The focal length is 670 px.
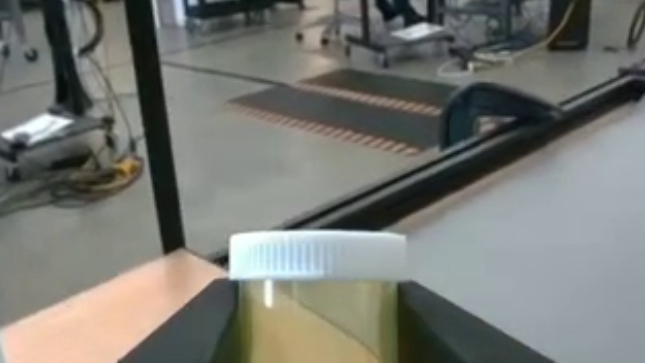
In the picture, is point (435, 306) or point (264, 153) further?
point (264, 153)

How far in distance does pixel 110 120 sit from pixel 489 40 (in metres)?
2.280

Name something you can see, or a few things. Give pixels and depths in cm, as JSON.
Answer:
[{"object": "white cap", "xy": [316, 256], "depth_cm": 9.4}]

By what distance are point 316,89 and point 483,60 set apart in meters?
0.969

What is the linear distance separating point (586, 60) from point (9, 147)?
2950 mm

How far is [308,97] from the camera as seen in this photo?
3567mm

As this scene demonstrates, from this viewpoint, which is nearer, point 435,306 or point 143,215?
point 435,306

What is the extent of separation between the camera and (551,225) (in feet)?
1.193

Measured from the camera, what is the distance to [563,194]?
398mm

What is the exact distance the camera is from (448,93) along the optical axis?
343.9cm

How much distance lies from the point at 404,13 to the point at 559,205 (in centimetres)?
385.4

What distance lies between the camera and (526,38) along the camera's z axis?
4044 millimetres

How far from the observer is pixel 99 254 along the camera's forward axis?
2.148 metres

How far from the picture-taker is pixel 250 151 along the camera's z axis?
2.874 meters

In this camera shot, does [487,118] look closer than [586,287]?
No

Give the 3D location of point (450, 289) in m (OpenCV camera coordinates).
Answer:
(0.057, 0.050, 0.312)

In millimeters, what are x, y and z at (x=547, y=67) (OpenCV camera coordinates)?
(1169, -601, 3653)

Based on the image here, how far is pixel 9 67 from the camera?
4.059 meters
